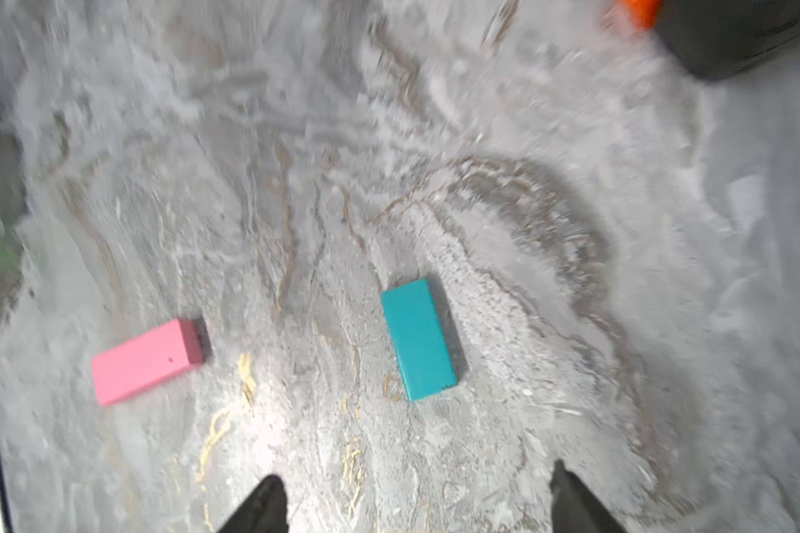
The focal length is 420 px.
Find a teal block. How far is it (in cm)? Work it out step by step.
Position in the image: (419, 339)
Edge pixels: (393, 346), (444, 332)
Size in pixels = √((444 - 393)² + (346 - 332)²) = 53 px
Physical size ≈ 3.0 cm
Distance = focal length · physical size / size in pixels = 420 · 3.0 / 53 = 23.8 cm
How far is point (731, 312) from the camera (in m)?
0.239
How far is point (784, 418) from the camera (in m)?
0.226
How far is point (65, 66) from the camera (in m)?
0.307
